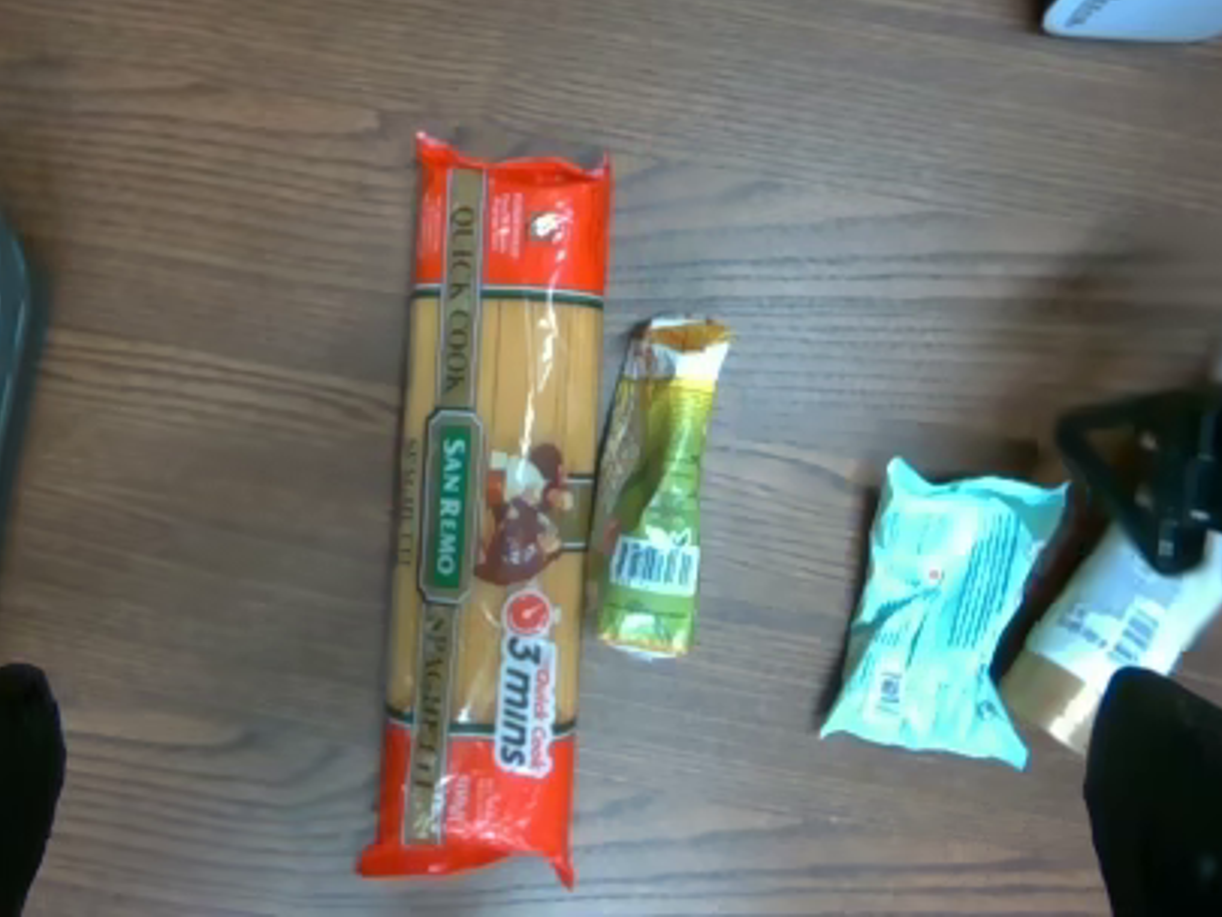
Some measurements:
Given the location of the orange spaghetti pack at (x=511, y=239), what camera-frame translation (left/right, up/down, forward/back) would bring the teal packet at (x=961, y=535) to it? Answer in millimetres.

Left 193 mm, then up 125 mm, then back 11 mm

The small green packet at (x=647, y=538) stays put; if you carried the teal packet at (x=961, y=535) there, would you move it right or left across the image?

Left

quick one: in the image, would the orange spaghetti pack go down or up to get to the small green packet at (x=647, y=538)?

Down

